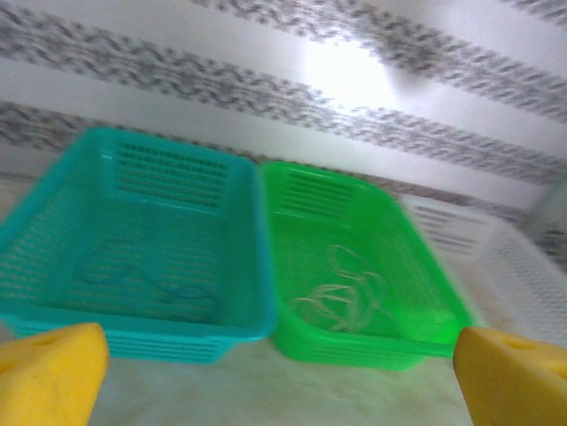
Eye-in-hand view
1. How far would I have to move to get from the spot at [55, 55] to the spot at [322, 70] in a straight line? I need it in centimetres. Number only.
38.7
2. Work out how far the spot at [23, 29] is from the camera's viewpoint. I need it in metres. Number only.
0.456
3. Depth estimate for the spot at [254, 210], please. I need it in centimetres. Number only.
46.2
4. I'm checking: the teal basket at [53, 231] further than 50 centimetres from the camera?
No.
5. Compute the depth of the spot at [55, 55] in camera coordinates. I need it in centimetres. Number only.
47.8
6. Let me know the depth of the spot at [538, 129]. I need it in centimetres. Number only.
68.5
